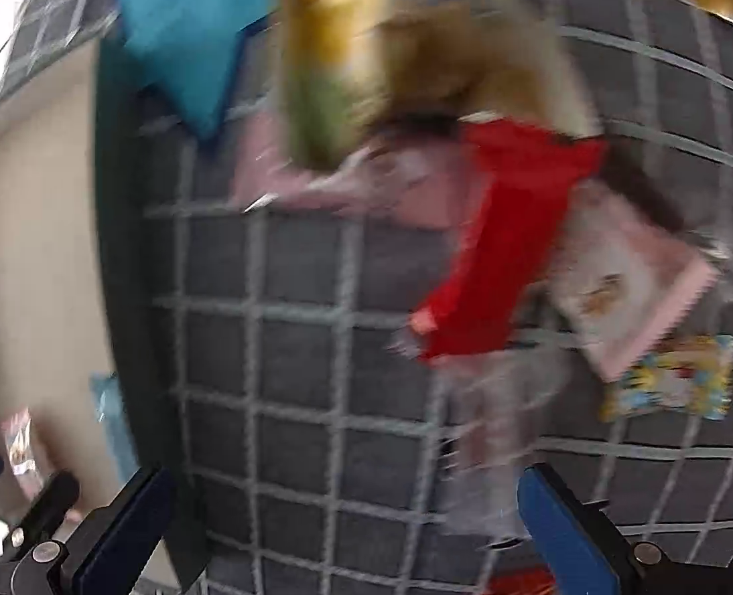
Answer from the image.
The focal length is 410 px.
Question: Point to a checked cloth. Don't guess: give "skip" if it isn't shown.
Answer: (302, 357)

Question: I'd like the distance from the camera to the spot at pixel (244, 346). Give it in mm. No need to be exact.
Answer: 210 millimetres.

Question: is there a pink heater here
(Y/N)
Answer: N.

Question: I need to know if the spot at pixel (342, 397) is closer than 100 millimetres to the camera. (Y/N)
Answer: N.

